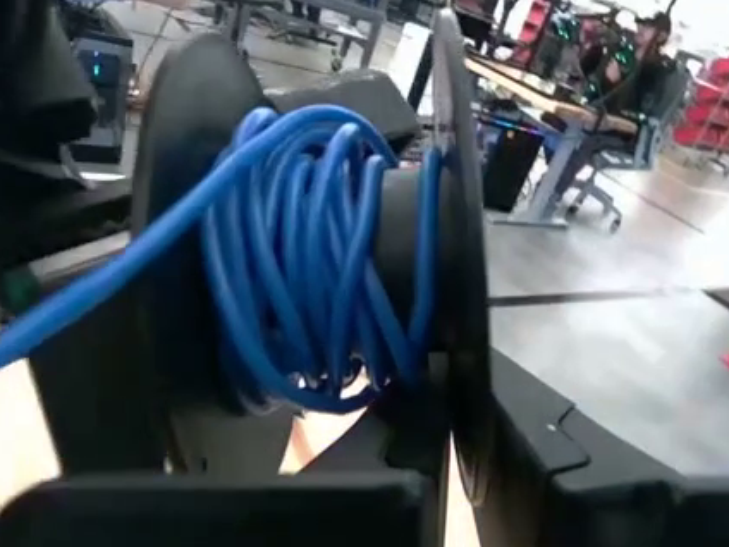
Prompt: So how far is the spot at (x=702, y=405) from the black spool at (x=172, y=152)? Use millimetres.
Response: 2532

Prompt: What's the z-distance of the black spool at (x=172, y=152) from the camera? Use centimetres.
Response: 9.1

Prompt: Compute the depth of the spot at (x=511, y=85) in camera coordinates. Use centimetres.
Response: 291.8

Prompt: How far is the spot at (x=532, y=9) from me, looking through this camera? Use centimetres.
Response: 335.6

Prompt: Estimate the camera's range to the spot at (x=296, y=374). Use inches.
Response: 4.0

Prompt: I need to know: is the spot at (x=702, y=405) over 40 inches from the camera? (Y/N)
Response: Y.

